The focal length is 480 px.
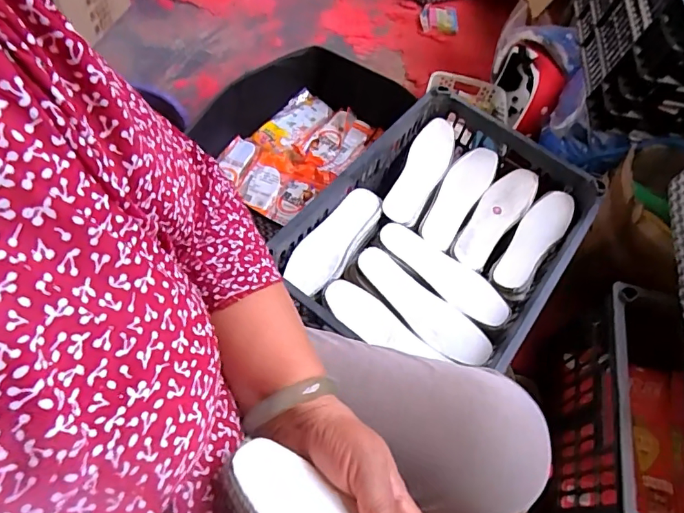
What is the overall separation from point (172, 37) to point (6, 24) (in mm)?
1305

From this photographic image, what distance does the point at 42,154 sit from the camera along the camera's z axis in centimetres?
19.5

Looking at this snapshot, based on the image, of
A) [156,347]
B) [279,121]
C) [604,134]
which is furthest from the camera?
[279,121]

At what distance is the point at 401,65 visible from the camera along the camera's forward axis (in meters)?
1.248

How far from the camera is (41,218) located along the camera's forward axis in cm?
18.9

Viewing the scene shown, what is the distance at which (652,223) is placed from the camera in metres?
0.760

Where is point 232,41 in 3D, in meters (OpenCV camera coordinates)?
(-0.304, -0.600, 1.325)

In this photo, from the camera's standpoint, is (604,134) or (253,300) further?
(604,134)

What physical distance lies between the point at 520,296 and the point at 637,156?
1.225ft

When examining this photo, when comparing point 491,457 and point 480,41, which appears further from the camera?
point 480,41

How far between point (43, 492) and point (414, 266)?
59.9 centimetres

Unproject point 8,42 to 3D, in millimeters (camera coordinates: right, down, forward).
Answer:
(-126, -81, 180)

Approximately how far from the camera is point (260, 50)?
51.45 inches

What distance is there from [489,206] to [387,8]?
0.915m

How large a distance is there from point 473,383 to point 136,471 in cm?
25.2

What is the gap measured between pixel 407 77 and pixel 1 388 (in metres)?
1.252

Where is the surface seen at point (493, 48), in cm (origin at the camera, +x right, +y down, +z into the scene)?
(40.6, -55.9, 128.1)

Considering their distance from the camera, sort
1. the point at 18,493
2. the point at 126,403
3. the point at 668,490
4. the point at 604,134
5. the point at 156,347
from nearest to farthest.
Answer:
the point at 18,493 < the point at 126,403 < the point at 156,347 < the point at 668,490 < the point at 604,134

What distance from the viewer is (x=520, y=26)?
1118 mm

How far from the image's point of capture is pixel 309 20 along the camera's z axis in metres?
1.369

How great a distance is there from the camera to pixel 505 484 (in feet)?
1.201

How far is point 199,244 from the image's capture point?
0.357 meters

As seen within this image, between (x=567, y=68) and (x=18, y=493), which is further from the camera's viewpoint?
(x=567, y=68)
